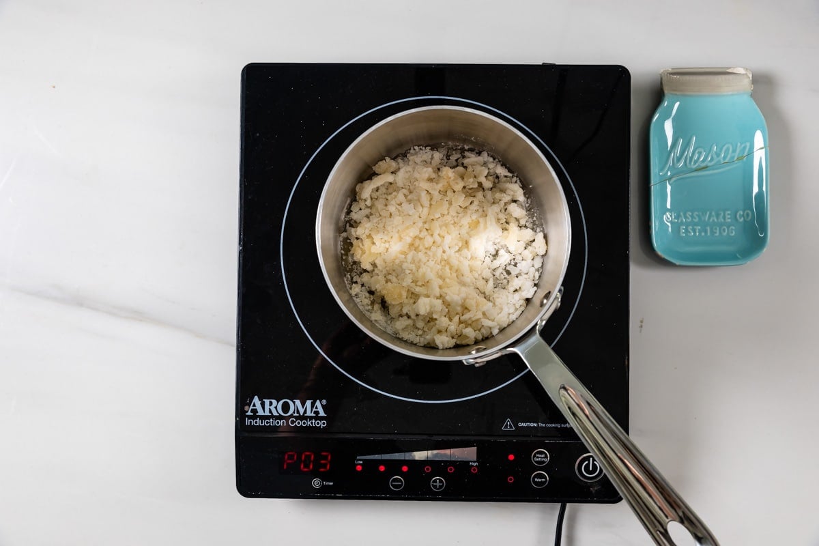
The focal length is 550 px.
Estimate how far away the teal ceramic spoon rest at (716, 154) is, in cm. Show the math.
Endpoints: (709, 67), (709, 266)
Real span ≈ 20.2 cm
Apparent span = 266 - 67 = 199 px
Depth = focal length · real span / apparent span = 550 · 20.2 / 199 = 55.8 cm
